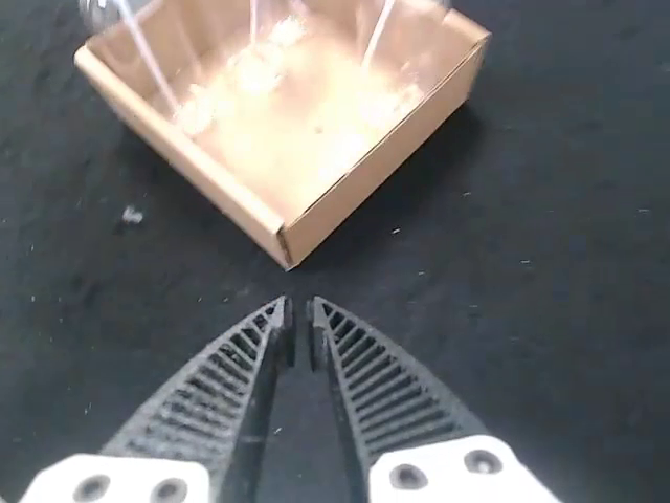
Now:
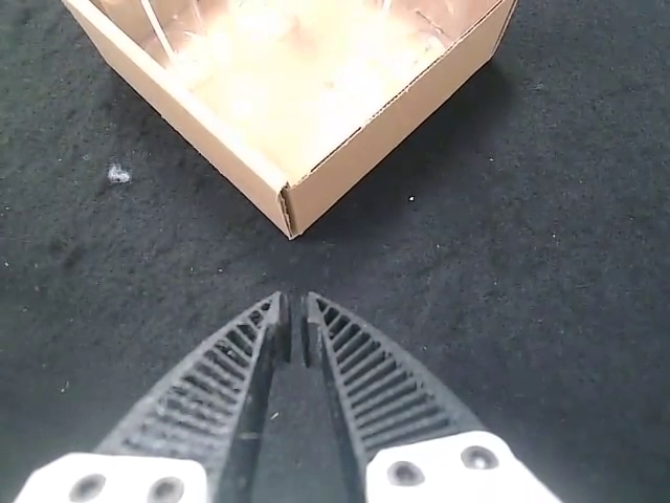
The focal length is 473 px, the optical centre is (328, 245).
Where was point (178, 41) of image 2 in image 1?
[182, 94]
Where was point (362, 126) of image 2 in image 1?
[347, 172]
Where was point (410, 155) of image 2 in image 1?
[394, 191]
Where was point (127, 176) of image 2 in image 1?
[140, 217]
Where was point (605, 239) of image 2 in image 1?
[571, 262]
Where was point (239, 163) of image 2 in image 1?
[241, 206]
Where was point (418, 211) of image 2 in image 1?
[402, 241]
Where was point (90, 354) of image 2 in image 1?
[110, 380]
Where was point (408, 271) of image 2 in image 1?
[395, 296]
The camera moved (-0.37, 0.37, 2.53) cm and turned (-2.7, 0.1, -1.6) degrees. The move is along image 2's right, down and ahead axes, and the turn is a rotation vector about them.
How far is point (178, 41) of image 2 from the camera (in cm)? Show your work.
Same point in image 1: (182, 94)
Lens distortion: small
With the camera's turn undone = (182, 94) rotated by (2.7, -0.1, 1.6) degrees = (183, 65)
Parallax in y = 65 - 41 = 24 px
Pixels from centre = 65 - 245 = -180 px
Depth = (focal length * move down - pixels from centre * move ahead) / parallax = (473 * 0.37 - (-180) * 2.53) / 24 = (175.01 - (-455.4)) / 24 = 630.41 / 24 = 26.3 cm
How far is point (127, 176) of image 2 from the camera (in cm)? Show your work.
Same point in image 1: (140, 217)
Lens distortion: small
With the camera's turn undone = (140, 217) rotated by (2.7, -0.1, 1.6) degrees = (139, 189)
Parallax in y = 189 - 176 = 13 px
Pixels from centre = 189 - 245 = -56 px
Depth = (focal length * move down - pixels from centre * move ahead) / parallax = (473 * 0.37 - (-56) * 2.53) / 13 = (175.01 - (-141.68)) / 13 = 316.69 / 13 = 24.4 cm
